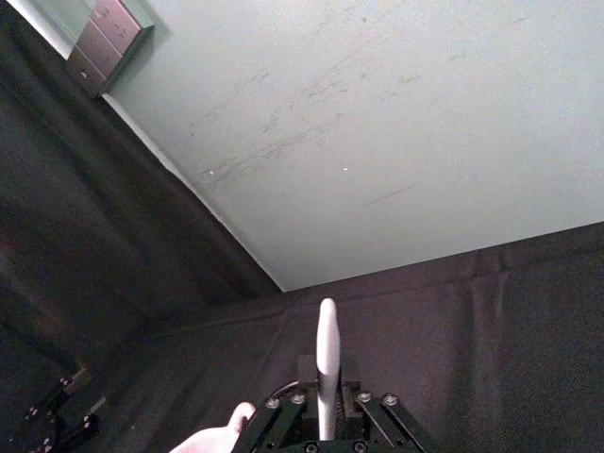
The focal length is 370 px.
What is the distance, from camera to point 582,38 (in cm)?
49.2

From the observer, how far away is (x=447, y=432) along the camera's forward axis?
10.78 inches

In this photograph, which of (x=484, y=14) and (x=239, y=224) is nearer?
(x=484, y=14)

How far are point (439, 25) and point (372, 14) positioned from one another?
10.2 cm

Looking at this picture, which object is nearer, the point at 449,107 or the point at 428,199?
the point at 449,107

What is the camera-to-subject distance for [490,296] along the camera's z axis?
1.115ft

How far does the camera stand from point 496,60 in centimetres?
54.4

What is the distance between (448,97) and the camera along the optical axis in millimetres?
601

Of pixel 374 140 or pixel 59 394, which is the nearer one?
pixel 59 394

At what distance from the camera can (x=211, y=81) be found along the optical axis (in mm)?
759

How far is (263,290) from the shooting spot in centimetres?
105.7

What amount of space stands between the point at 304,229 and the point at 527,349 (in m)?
0.666

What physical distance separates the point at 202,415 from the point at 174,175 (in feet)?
2.103

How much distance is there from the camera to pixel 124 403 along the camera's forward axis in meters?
0.636

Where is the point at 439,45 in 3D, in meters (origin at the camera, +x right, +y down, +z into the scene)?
(0.210, -0.276, 0.561)

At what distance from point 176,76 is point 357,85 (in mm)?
393

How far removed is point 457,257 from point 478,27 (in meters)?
0.353

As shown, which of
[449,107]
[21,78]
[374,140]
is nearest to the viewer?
[449,107]

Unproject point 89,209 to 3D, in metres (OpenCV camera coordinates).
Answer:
(-0.508, -0.042, 0.884)

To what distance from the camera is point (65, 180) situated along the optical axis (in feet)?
2.812

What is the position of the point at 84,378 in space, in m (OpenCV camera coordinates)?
(-0.286, 0.200, 0.486)

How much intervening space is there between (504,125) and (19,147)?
97.4cm

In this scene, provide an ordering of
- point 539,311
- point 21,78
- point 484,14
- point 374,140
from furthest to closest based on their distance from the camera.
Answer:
1. point 21,78
2. point 374,140
3. point 484,14
4. point 539,311
